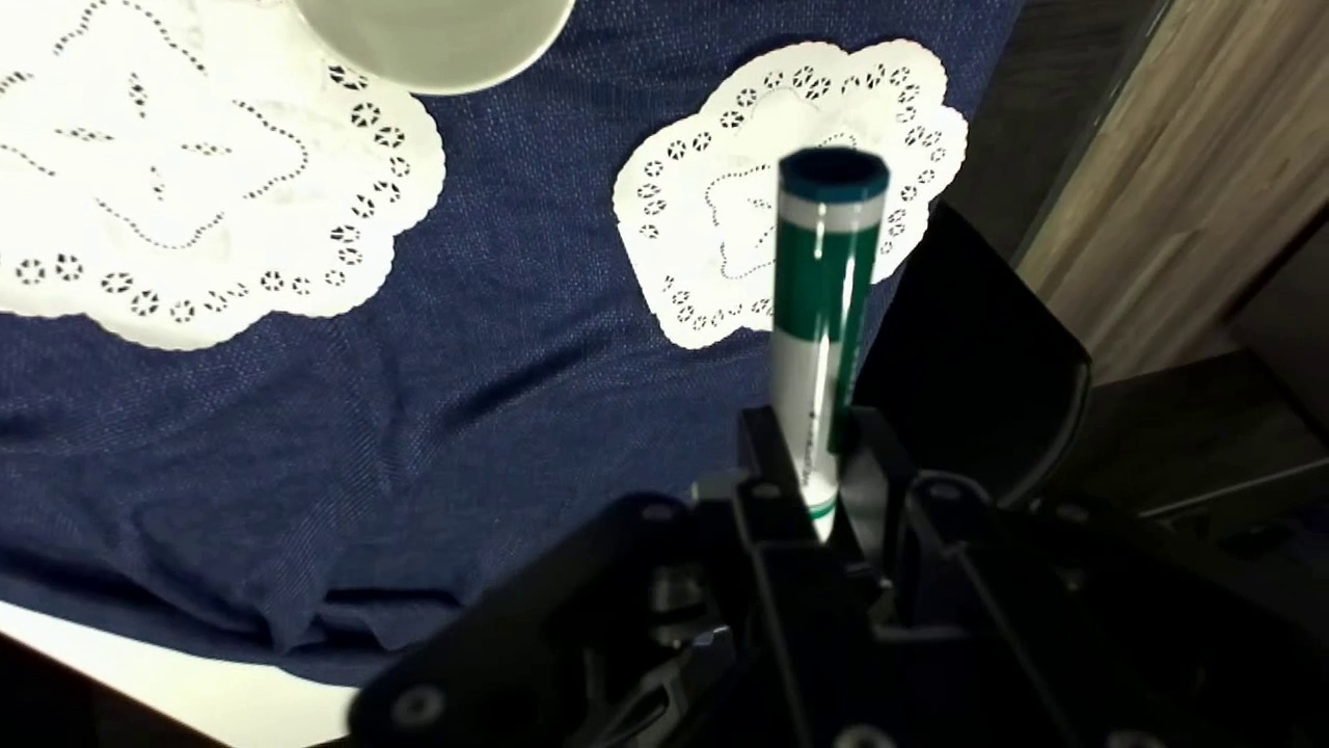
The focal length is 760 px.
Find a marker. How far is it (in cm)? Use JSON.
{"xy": [833, 178], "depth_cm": 12.7}
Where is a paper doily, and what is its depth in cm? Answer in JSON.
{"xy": [223, 169], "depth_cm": 36.6}
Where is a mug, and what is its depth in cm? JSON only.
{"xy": [440, 45], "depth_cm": 29.7}
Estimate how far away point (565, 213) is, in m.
0.450
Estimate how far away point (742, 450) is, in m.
0.165
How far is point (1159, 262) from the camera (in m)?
2.323
